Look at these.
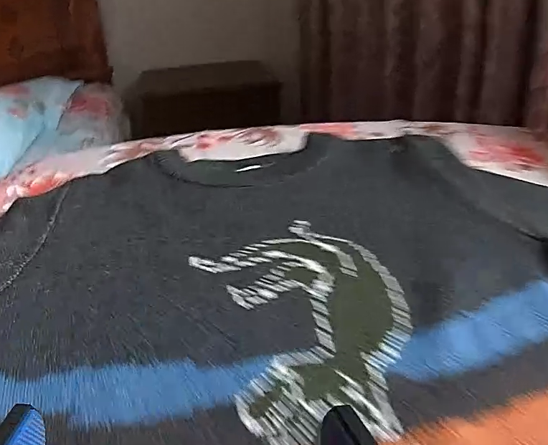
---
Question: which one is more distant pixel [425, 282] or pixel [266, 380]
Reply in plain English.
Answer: Of the pair pixel [425, 282] and pixel [266, 380], the one farther out is pixel [425, 282].

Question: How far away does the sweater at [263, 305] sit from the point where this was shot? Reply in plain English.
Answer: From where the picture was taken, the sweater at [263, 305] is about 241 mm away.

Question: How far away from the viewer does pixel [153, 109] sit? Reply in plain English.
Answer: The distance between the camera and pixel [153, 109] comes out to 1399 mm.

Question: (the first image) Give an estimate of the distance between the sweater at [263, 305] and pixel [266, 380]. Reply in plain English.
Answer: The vector from the sweater at [263, 305] to pixel [266, 380] has a length of 51 mm.

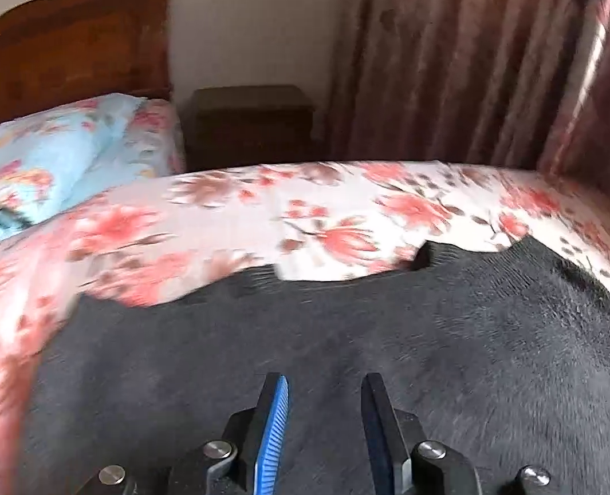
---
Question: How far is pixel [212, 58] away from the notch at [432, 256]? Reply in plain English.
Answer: The distance of pixel [212, 58] from the notch at [432, 256] is about 1546 mm.

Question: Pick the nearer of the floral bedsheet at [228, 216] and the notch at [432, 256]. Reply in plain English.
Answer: Looking at the floral bedsheet at [228, 216] and the notch at [432, 256], what sits nearer the lens is the notch.

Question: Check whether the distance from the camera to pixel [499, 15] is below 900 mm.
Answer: yes

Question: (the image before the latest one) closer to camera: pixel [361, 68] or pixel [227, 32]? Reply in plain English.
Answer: Between pixel [227, 32] and pixel [361, 68], the nearer to the camera turns out to be pixel [361, 68].

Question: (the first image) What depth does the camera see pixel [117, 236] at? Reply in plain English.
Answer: From where the picture was taken, pixel [117, 236] is about 287 mm away.

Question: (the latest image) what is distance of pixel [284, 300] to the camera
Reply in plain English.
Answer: The range from the camera to pixel [284, 300] is 209 mm.

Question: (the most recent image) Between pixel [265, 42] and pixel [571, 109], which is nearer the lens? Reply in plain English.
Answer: Of pixel [571, 109] and pixel [265, 42], the one in front from the camera's view is pixel [571, 109].

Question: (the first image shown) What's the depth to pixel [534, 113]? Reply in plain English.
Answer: The distance between the lens and pixel [534, 113] is 550 mm.

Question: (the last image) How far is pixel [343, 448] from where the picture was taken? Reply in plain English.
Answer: Measured from the camera, pixel [343, 448] is 139 mm away.

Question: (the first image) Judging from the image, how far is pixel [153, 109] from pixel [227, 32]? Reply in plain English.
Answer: Measured point to point, pixel [153, 109] and pixel [227, 32] are 500 mm apart.

